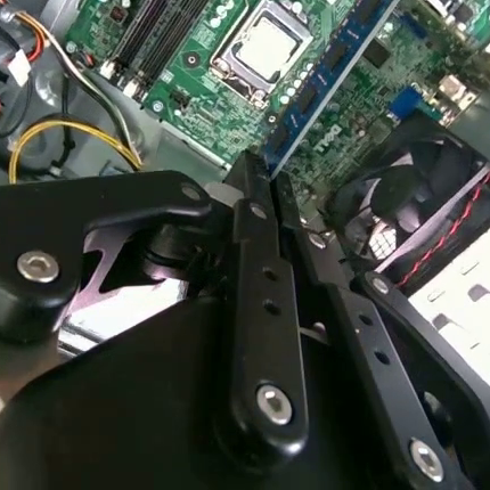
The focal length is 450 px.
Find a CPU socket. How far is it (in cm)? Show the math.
Pixel: (268, 42)
Edge pixels: (233, 88), (289, 10)
Size in the image = √((289 - 233)² + (88 - 10)²) = 96 px
Actual size ≈ 6.5 cm
Distance = focal length × actual size / size in the image = 450 × 6.5 / 96 = 30.5 cm
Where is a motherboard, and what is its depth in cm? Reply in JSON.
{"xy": [291, 51], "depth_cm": 32.0}
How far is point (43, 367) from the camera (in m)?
0.07
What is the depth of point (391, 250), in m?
0.25
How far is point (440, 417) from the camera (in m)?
0.10
